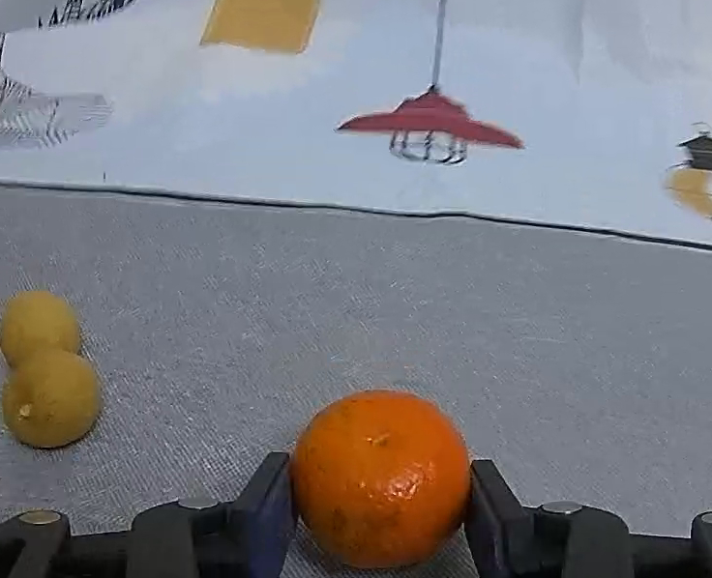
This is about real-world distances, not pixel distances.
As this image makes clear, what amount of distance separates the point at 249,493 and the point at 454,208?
0.17 m

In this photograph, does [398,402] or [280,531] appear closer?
[280,531]

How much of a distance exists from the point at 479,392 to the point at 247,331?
72 mm

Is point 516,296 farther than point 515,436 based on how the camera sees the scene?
Yes

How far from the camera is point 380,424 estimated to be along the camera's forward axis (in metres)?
0.13

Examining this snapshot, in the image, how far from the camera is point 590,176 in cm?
29.1

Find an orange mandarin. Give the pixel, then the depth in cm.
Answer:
[378, 493], 12.2 cm

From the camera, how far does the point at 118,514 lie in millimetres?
170

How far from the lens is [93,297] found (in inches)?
9.08

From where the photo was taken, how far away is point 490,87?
0.34 m

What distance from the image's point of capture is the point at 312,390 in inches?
7.99

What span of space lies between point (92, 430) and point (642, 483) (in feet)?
0.50

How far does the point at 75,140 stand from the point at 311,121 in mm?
107

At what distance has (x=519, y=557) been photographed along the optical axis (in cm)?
9.5

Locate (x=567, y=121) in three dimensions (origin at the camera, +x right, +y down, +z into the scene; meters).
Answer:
(0.099, -0.079, 0.325)

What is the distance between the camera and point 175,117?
318 millimetres

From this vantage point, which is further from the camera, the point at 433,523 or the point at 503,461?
the point at 503,461

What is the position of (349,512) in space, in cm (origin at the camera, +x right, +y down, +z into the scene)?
(-0.1, 3.9, 12.3)
